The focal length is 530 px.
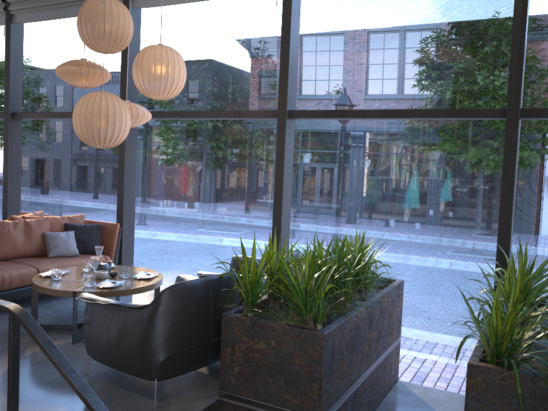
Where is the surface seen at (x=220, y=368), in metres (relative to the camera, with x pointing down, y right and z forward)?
(1.03, -0.34, 3.35)

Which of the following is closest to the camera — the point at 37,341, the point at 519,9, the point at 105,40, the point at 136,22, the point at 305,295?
the point at 37,341

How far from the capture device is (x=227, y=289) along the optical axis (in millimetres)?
3562

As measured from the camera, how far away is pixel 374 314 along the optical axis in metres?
3.86

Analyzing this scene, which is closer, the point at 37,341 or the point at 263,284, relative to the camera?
the point at 37,341

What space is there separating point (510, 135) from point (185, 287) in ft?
9.19

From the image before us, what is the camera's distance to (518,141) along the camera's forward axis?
4218 millimetres

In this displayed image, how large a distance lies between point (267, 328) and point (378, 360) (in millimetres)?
1287

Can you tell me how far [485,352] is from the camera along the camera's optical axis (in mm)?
2942

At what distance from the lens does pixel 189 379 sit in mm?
3610

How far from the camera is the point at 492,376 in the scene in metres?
2.59

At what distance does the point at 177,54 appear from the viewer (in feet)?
14.8

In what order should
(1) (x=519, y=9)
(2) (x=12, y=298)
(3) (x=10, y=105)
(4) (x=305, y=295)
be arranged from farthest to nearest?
(3) (x=10, y=105), (2) (x=12, y=298), (1) (x=519, y=9), (4) (x=305, y=295)

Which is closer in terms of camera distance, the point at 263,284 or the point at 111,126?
the point at 263,284

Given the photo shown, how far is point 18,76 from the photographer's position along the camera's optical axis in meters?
7.08

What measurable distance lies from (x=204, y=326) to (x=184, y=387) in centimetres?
47

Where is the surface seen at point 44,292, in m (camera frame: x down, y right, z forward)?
(0.70, -1.85, 4.25)

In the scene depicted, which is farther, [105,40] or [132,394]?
[105,40]

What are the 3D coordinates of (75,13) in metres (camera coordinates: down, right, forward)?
(-2.34, -2.42, 6.39)

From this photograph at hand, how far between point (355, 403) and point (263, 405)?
0.74m

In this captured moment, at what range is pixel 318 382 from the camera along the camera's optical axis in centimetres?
304

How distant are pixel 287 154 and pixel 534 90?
616 inches

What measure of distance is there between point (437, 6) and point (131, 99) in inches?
137
